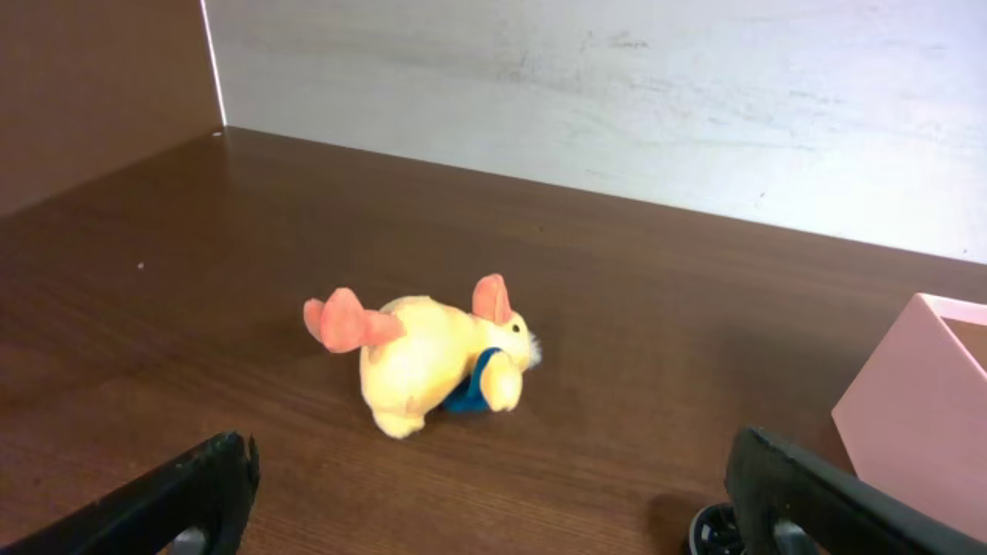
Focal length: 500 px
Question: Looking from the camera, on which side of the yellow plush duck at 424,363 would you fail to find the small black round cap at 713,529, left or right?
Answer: Left.

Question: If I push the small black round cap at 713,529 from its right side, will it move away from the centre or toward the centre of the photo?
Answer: Toward the centre.

